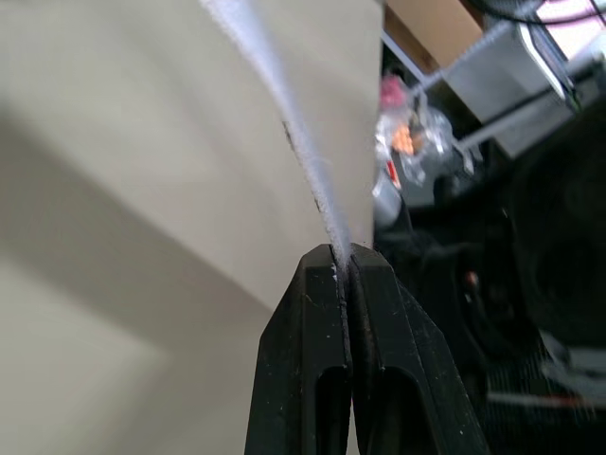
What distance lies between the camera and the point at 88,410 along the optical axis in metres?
0.08

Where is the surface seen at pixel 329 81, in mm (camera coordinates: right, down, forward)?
(12, -69, 179)

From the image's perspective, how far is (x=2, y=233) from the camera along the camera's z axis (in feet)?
0.25

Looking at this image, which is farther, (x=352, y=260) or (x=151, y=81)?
(x=151, y=81)

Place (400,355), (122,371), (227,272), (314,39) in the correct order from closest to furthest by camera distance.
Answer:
(400,355)
(122,371)
(227,272)
(314,39)

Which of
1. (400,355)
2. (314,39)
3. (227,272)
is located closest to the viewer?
(400,355)

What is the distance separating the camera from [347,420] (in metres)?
0.06

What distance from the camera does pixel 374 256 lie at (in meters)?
0.09

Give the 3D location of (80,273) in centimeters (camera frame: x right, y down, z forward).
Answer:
(-5.1, 1.1, 8.4)

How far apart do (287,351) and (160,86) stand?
0.09 metres

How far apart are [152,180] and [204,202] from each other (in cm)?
1.6

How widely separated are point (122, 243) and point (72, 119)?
0.114 ft

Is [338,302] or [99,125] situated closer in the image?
[338,302]

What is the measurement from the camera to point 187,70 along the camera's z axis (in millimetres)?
126

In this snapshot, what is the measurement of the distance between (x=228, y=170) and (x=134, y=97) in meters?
0.03

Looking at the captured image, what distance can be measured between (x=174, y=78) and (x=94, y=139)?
3.7 centimetres

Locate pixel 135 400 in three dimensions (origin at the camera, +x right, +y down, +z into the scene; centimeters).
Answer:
(-3.7, 3.8, 8.2)

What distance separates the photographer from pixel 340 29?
0.670ft

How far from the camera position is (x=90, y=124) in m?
0.10

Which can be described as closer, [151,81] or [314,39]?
[151,81]

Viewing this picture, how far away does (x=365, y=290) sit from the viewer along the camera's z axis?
0.238 feet

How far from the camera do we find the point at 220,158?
4.76 inches
